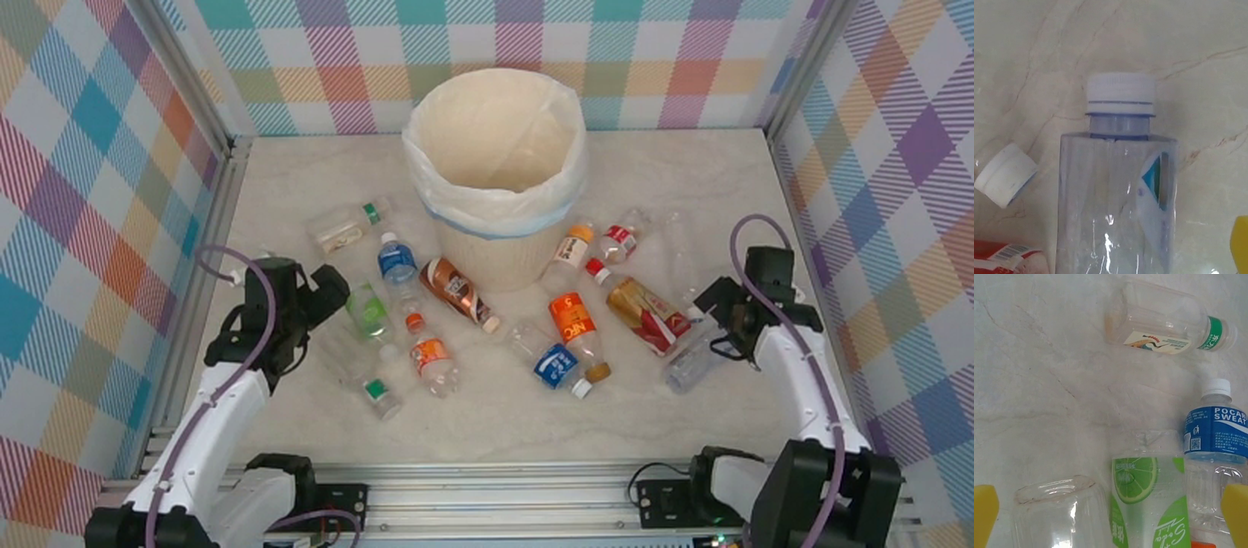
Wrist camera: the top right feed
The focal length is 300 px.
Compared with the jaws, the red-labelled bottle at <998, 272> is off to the left.
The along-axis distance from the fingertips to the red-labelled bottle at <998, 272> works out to 0.9 in.
